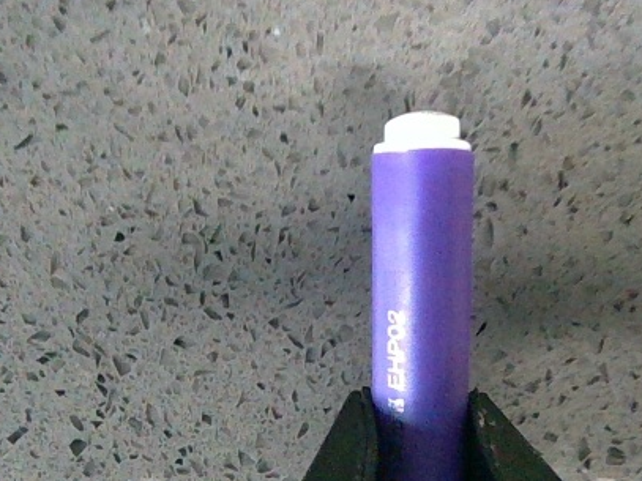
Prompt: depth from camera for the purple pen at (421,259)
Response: 86 millimeters, roughly.

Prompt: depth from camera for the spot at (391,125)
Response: 93 millimeters, roughly.

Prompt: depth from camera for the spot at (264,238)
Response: 111 millimeters, roughly.

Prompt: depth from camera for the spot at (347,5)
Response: 111 millimeters, roughly.

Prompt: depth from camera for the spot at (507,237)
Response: 108 millimeters, roughly.

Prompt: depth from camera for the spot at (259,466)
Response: 110 millimeters, roughly.

